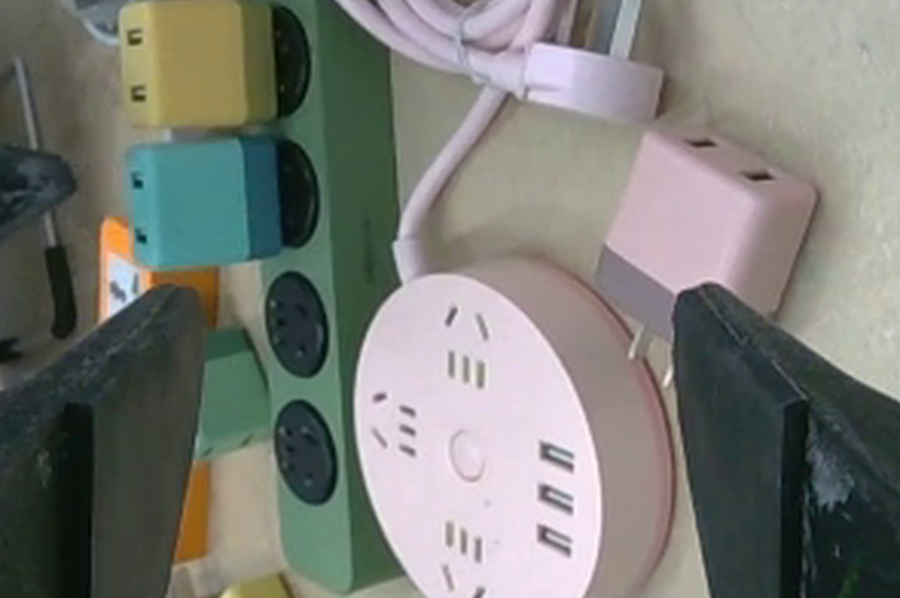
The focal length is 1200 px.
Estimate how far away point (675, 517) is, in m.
0.327
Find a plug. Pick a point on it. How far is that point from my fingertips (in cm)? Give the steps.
Where the fingertips would meet: at (438, 311), depth ≈ 15.0 cm
Plug: at (709, 215), depth ≈ 27.7 cm
Forward = object depth − fingertip depth = 27.7 − 15.0 = 12.7 cm
Right of the fingertips ≈ 6.2 cm
Down from the fingertips ≈ -0.9 cm
Straight-line distance = √(forward² + right² + down²) = √(12.7² + 6.2² + (-0.9)²) = 14.2 cm
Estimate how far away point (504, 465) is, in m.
0.336
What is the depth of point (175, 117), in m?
0.375
